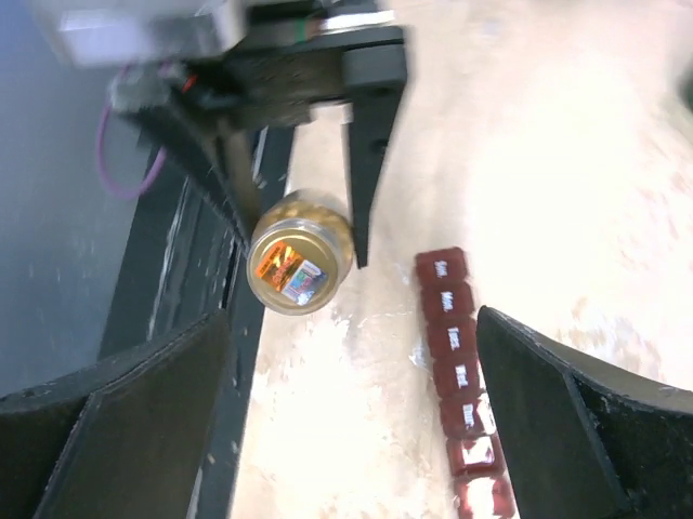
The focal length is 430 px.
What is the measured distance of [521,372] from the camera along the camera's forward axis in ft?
0.355

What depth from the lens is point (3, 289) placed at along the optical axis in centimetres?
42.6

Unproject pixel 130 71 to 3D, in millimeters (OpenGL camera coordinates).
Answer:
(-75, 65, -140)

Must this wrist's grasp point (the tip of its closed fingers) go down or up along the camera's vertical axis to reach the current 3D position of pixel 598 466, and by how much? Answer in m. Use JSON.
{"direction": "down", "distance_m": 0.018}

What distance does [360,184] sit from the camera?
0.622 feet

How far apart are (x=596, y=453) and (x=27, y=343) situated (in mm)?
490

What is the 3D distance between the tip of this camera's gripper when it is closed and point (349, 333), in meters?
0.215

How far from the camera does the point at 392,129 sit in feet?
0.543

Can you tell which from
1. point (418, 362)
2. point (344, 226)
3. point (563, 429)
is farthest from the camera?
point (418, 362)

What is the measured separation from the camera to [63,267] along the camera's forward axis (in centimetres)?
41.9

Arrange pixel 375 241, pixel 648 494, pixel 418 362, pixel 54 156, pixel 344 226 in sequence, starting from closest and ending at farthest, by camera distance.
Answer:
pixel 648 494 → pixel 344 226 → pixel 418 362 → pixel 375 241 → pixel 54 156

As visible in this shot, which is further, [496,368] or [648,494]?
[496,368]

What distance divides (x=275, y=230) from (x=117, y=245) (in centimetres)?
31.0

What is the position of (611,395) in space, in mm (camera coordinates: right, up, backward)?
(44, -22, -73)

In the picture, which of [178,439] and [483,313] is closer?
[178,439]

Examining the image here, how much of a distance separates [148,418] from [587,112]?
1.328 ft

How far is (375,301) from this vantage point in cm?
36.3

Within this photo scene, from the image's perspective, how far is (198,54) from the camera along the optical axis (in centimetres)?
9.4

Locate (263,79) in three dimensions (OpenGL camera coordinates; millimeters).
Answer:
(-33, 68, -155)

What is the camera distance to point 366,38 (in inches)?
5.21

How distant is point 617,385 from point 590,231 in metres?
0.305

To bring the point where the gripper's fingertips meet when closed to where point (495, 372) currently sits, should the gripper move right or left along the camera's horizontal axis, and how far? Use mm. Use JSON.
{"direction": "right", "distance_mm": 44}

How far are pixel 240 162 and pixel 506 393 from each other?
0.163 meters

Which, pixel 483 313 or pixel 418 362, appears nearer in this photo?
pixel 483 313

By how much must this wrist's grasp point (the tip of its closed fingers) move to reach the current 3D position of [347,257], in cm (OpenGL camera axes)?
(-0.2, 2.2, -5.6)

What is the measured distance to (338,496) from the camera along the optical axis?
333 millimetres
